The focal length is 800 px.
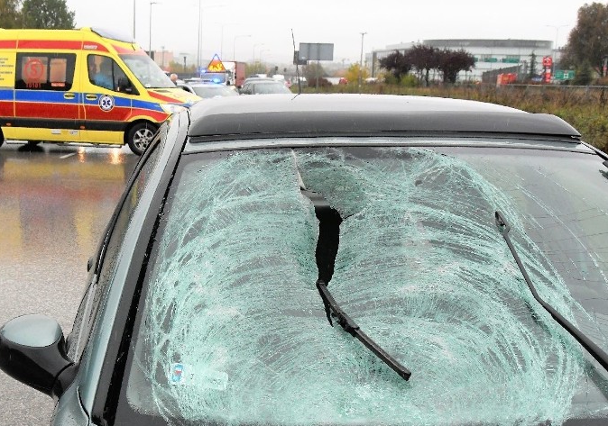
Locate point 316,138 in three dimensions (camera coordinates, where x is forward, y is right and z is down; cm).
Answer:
(201, 3, -19)

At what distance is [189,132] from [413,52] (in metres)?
46.6

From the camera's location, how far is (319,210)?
203 centimetres

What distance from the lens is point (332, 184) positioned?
6.75 ft

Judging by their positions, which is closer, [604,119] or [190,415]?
[190,415]

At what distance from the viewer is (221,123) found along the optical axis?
2.04 metres

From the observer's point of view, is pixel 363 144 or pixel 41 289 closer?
pixel 363 144

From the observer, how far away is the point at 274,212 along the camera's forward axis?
6.61 ft

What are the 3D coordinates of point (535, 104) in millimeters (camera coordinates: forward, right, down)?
(20641, 5993, -2803)

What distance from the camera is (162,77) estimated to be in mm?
16772

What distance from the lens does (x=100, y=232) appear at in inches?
329

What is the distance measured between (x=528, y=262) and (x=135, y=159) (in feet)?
47.4

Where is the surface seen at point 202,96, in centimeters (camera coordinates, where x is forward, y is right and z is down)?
(2367, -302, -346)

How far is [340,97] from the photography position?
8.07 ft

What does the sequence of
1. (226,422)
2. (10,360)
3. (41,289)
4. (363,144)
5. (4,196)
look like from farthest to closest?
(4,196) > (41,289) > (363,144) > (10,360) > (226,422)

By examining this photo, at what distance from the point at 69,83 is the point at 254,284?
49.2 ft

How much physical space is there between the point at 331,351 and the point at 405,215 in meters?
0.54

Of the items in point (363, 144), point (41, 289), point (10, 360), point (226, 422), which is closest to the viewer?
point (226, 422)

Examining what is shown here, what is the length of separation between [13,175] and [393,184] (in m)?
12.1

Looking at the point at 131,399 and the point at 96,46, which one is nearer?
the point at 131,399

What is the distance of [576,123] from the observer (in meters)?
14.7

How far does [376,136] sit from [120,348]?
0.86 m

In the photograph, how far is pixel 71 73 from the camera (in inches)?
624
